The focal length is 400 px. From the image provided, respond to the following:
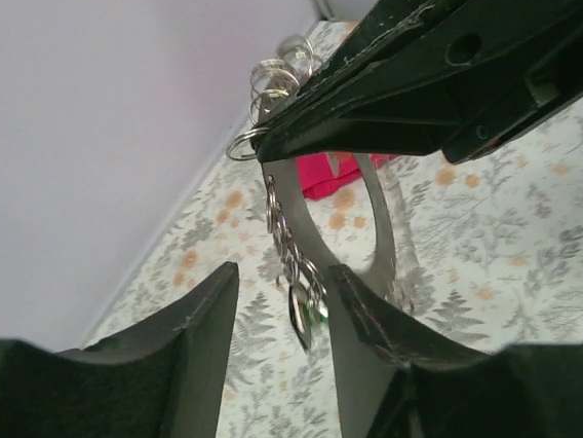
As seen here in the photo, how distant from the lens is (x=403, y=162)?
2.101ft

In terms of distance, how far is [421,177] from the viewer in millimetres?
613

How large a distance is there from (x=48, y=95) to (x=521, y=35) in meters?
0.708

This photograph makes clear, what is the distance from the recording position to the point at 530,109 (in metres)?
0.133

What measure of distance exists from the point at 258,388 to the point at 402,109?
1.740 feet

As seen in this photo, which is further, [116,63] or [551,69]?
[116,63]

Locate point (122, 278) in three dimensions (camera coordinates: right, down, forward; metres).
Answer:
(-0.356, 0.125, 0.837)

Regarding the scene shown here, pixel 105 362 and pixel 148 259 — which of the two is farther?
pixel 148 259

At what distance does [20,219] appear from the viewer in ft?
2.184

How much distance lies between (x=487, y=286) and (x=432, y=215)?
0.126 m

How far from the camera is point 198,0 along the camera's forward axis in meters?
0.746

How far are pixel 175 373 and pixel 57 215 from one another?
0.755 meters

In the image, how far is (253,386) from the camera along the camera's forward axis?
1.928 ft

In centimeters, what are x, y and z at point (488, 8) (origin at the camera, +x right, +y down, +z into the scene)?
(5.3, -5.6, 10.7)

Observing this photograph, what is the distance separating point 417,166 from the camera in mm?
627

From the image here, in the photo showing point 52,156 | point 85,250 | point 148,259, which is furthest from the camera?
point 148,259

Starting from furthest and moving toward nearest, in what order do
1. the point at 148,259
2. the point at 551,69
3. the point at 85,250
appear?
the point at 148,259 > the point at 85,250 > the point at 551,69

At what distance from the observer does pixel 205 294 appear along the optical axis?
10.8cm

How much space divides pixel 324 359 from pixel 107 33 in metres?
0.624

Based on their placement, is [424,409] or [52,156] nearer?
[424,409]

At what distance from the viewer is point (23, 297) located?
0.716 metres

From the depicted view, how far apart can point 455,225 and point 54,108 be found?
648mm

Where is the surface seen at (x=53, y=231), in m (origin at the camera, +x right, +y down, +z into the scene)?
(-0.428, 0.023, 0.711)
